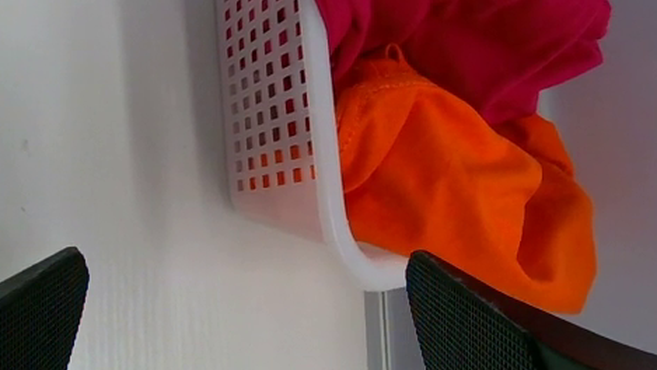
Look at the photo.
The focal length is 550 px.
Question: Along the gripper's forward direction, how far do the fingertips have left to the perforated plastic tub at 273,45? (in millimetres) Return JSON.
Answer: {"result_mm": 134}

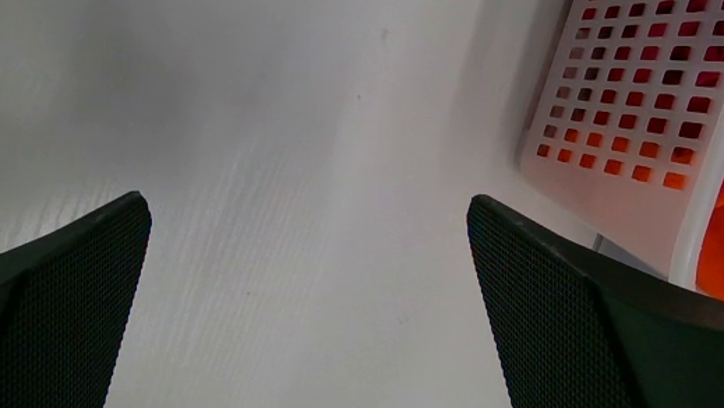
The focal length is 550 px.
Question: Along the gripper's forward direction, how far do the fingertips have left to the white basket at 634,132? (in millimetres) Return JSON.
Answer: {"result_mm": 69}

